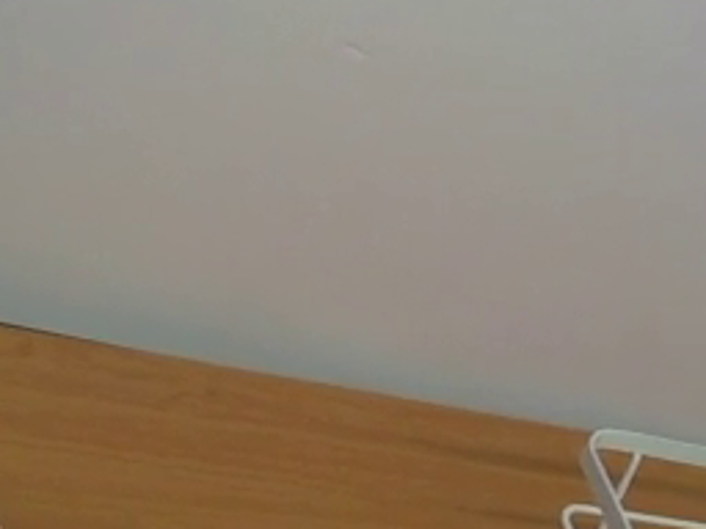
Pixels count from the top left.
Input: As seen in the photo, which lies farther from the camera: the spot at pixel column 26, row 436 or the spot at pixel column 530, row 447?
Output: the spot at pixel column 530, row 447
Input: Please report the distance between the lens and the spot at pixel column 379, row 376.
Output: around 66.2 centimeters
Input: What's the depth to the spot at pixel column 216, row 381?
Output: around 60.2 centimeters
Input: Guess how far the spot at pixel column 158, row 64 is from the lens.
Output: around 54.6 centimeters
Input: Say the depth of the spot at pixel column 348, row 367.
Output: around 65.5 centimeters
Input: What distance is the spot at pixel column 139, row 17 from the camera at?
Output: around 53.3 centimeters
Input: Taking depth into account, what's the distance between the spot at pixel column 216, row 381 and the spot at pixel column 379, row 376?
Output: around 11.0 centimeters
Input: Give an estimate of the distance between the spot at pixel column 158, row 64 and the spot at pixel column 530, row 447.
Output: around 31.2 centimeters
